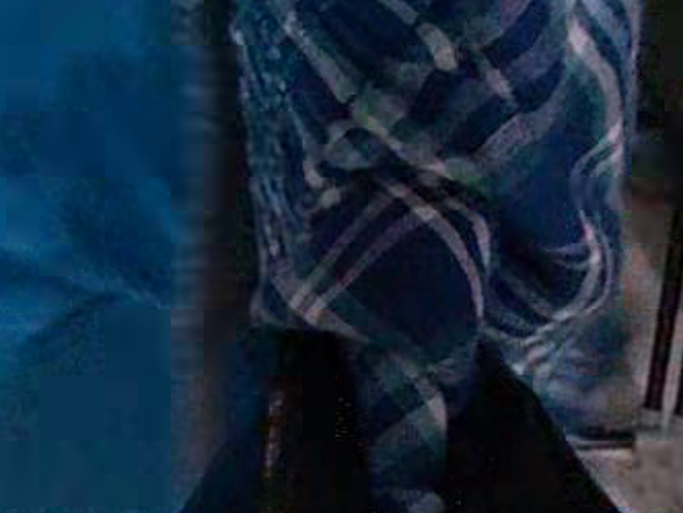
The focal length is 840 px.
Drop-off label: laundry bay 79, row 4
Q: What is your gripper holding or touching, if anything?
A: Blue and white plaid fabric
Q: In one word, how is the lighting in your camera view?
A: Dim
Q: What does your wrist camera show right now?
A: A dark, blurry close-up shows crumpled plaid fabric in blue and white at the dark gripper jaws, with a bright blue area on the left.
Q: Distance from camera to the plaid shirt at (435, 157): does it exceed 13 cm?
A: no
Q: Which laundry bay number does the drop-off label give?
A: Bay 79
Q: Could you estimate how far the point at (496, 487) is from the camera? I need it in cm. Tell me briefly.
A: I'd estimate 6.6 cm.
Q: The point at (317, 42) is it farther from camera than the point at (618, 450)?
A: no
